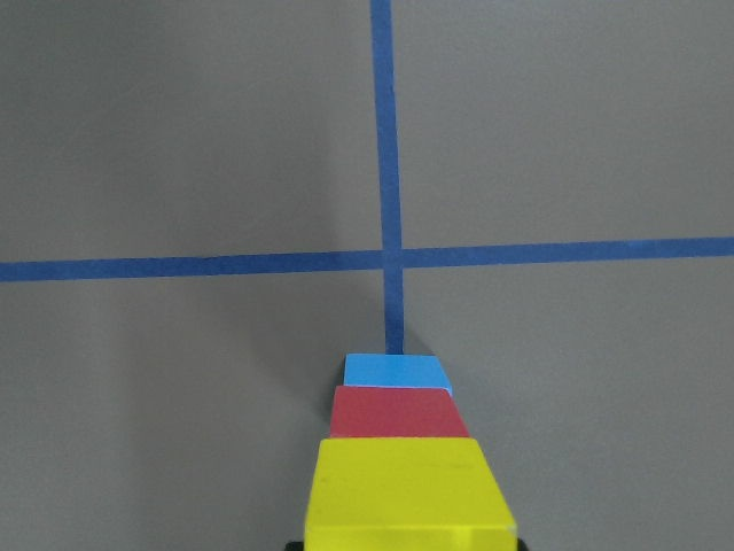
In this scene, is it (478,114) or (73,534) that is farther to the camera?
(73,534)

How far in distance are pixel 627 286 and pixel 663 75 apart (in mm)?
107

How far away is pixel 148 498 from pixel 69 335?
0.098 meters

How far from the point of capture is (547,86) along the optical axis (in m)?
0.263

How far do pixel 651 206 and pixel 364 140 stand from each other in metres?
0.151

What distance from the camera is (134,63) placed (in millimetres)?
257

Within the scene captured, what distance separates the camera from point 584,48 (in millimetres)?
261

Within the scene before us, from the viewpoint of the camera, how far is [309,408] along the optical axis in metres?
0.284

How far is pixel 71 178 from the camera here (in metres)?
0.264

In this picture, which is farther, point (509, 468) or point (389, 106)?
point (509, 468)

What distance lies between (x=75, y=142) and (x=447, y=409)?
21.8 centimetres

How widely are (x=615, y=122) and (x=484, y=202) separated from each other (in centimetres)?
7.6

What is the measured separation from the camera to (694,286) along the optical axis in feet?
0.916

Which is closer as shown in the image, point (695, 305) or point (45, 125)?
point (45, 125)

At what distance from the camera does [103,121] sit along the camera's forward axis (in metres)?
0.261

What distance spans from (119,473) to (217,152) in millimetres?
180

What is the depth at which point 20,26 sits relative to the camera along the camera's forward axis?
0.833 feet

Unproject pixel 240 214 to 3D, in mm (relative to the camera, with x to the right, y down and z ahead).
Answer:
(-64, -32, 269)

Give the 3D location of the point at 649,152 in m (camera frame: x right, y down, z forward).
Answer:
(0.143, -0.064, 0.269)

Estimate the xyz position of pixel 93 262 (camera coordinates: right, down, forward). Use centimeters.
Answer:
(-13.9, -0.8, 27.1)

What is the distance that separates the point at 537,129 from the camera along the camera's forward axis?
26.6 cm
